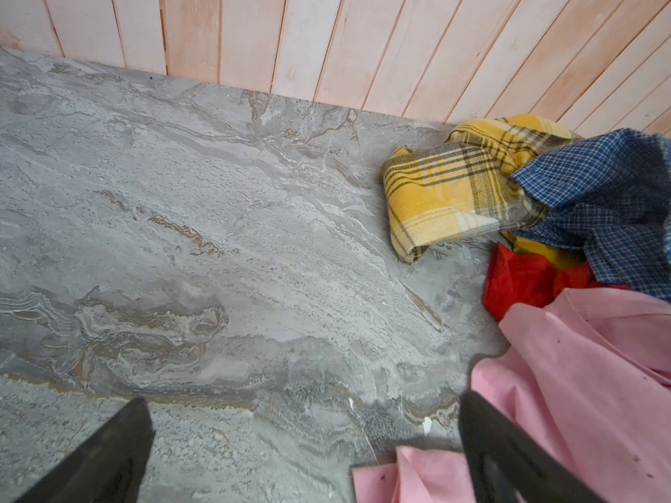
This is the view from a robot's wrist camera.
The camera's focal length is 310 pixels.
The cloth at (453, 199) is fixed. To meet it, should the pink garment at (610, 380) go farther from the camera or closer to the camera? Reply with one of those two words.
farther
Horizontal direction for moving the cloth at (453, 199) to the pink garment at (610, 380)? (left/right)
right
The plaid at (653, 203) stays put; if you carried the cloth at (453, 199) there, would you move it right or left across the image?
right
